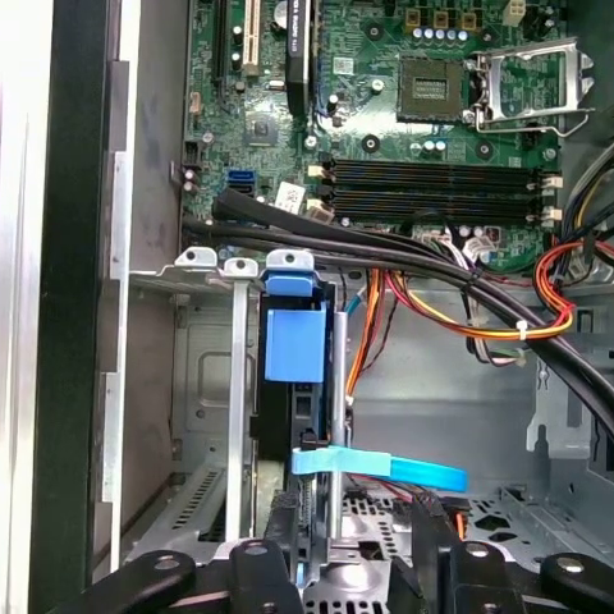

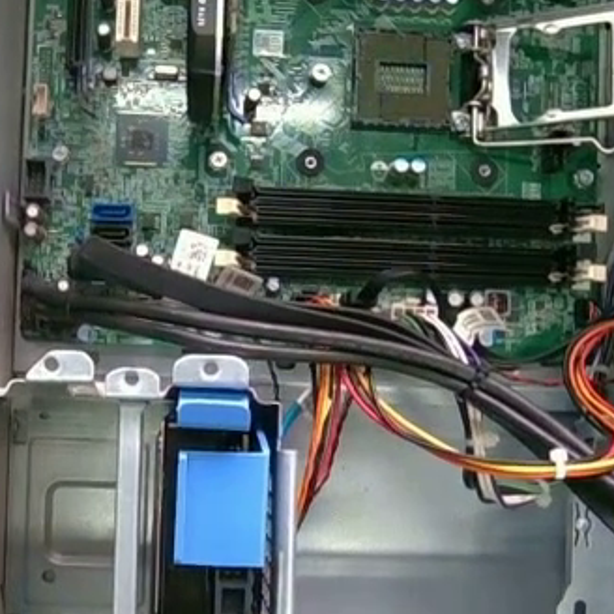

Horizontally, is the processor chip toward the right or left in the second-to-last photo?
Right
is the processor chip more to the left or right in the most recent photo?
Right
